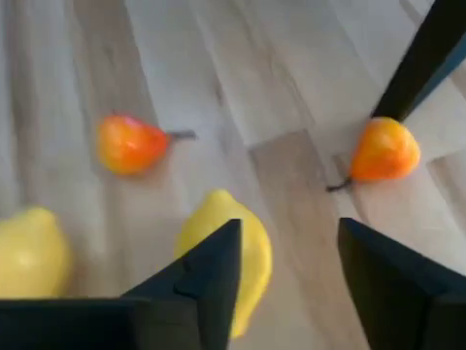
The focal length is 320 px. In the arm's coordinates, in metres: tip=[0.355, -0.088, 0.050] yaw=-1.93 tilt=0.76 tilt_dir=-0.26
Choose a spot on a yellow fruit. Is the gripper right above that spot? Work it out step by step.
Yellow fruit: pixel (12, 263)
Going straight down, the gripper lands at: (297, 255)
Offset right in the picture ≈ -0.120 m
Offset up in the picture ≈ -0.009 m
Picture right, in the arm's axes = (cos(yaw), sin(yaw)) = (cos(-1.93), sin(-1.93)) = (-0.352, -0.936)
Picture up, in the arm's axes = (-sin(yaw), cos(yaw)) = (0.936, -0.352)
Move = offset right × picture right + offset up × picture up = -0.120 × (-0.352, -0.936) + (-0.009) × (0.936, -0.352) = (0.034, 0.115) m
New position = tip + move = (0.355, -0.088) + (0.034, 0.115) = (0.389, 0.027) m
Distance to move = √(0.034² + 0.115²) = 0.120 m
Lined up (within 0.02 m)? 0.120 ≥ 0.02, so no
